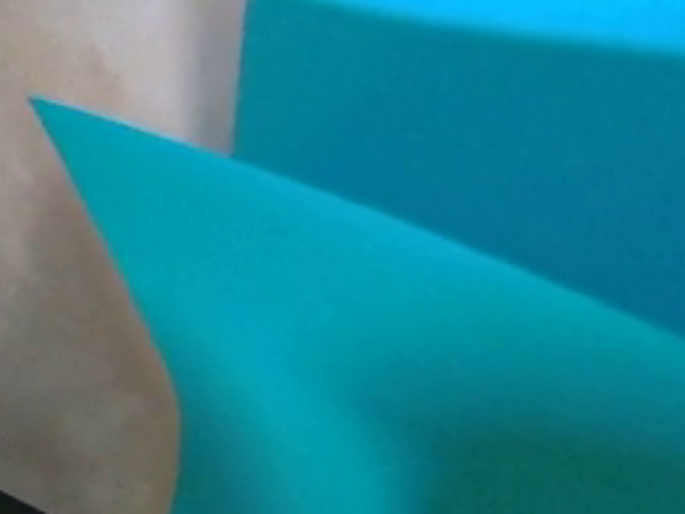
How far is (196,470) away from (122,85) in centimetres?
4.0

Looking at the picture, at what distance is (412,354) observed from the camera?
0.083 m

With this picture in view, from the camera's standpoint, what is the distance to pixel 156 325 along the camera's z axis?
0.106 m

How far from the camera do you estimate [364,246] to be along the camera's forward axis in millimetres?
84

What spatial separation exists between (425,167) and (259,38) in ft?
0.069

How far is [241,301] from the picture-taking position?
96 mm

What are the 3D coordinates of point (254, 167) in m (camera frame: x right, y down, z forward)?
(-0.008, -0.008, 0.091)

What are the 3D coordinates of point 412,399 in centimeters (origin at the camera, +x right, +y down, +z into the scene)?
(0.6, 1.2, 8.4)

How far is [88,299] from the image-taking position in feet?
0.380

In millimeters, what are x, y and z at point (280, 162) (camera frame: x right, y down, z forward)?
(-5, -8, 93)

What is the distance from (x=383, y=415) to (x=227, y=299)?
0.020 meters

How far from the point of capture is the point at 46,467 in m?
0.128

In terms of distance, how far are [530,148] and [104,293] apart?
0.056 m

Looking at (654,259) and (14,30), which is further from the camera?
(14,30)

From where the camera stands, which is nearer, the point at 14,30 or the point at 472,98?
the point at 472,98

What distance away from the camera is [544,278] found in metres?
0.073

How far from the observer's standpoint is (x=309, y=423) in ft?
0.305

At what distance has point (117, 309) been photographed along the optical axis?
0.113 metres
